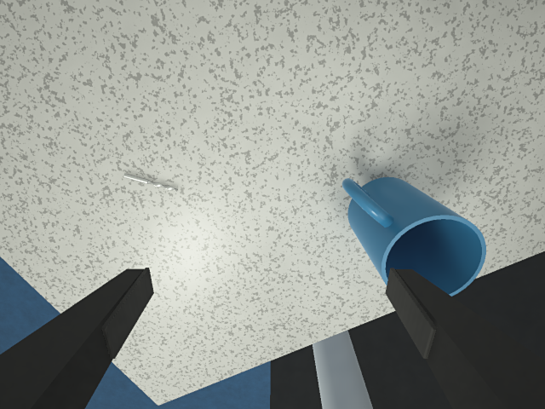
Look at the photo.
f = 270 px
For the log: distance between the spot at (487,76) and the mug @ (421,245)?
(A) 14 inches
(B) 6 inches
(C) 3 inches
(B) 6 inches
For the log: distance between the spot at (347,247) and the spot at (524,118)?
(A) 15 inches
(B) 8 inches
(B) 8 inches
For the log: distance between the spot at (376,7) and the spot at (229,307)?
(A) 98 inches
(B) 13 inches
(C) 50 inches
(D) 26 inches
(B) 13 inches
